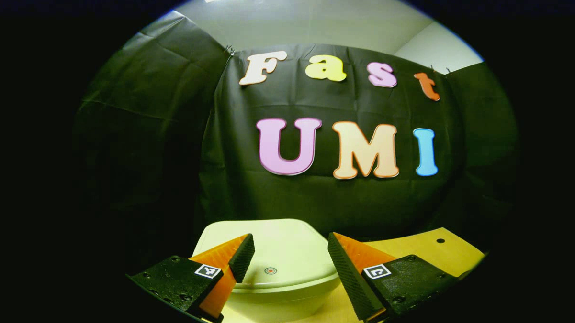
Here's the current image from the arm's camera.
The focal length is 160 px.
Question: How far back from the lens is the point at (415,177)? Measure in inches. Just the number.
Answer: 21.5

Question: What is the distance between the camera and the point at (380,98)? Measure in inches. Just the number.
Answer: 24.3

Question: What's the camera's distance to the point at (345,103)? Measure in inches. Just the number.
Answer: 25.8

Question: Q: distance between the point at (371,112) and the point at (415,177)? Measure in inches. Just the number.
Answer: 17.2

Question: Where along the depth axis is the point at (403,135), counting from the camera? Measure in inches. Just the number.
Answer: 22.8

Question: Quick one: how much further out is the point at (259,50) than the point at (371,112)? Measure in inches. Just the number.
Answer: 5.0

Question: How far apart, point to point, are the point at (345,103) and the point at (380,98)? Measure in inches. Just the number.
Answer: 8.3

